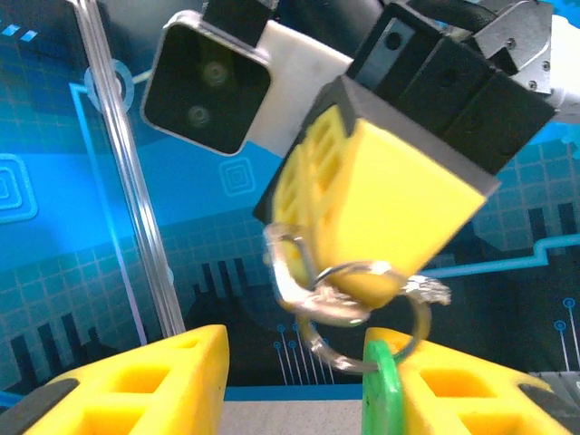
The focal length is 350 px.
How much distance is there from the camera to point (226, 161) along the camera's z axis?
75.0cm

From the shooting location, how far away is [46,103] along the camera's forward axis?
2.189 feet

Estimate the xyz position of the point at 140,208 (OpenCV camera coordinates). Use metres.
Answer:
(-0.342, -0.019, 0.807)

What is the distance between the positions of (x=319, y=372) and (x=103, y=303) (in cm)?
47.1

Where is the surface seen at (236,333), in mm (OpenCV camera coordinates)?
(-124, 270, 814)

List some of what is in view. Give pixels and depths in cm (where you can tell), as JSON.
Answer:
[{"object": "dangling small green-headed key", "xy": [381, 391], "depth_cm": 7.5}, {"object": "thin silver metal keyring", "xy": [335, 309]}]

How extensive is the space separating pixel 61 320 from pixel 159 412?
2.304ft

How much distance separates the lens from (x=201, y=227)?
79.6cm

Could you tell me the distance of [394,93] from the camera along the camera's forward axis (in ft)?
0.423

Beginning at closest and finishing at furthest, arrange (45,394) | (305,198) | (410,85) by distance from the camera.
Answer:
(45,394)
(305,198)
(410,85)

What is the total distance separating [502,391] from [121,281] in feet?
2.655

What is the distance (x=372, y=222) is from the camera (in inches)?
2.85

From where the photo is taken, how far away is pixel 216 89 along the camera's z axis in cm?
13.3

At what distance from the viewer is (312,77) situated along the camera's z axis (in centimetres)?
14.4

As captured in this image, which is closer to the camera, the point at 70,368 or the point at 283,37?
the point at 283,37

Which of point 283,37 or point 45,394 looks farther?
point 283,37

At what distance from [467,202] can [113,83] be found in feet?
2.889

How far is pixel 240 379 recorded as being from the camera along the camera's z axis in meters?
0.831
